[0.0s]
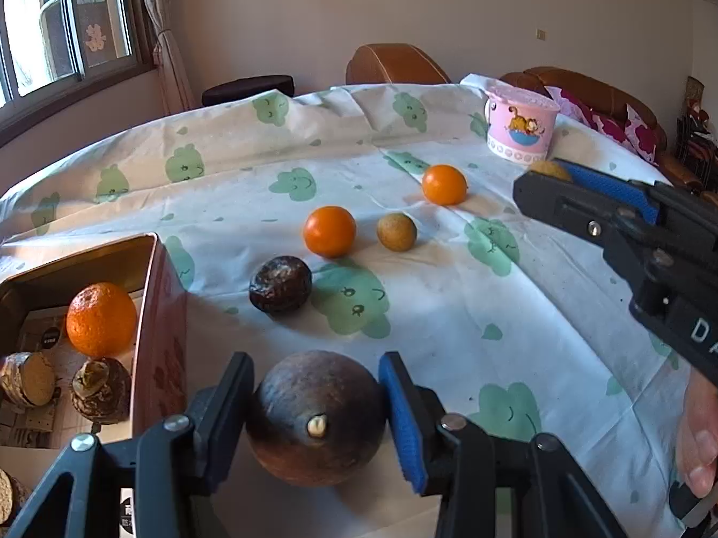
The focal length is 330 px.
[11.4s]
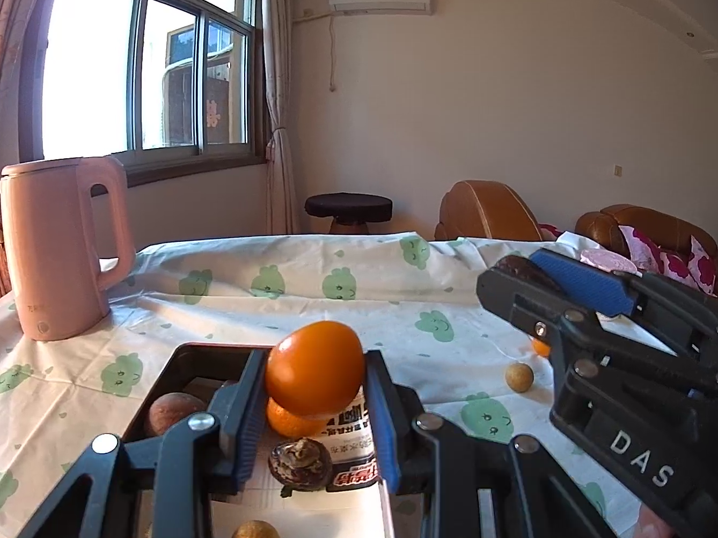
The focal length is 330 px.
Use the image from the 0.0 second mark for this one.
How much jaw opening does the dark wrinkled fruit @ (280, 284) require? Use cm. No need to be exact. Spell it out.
Four centimetres
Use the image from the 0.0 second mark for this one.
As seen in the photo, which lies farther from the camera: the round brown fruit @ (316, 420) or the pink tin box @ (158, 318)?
The pink tin box
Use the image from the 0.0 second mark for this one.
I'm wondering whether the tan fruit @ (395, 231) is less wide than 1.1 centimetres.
No
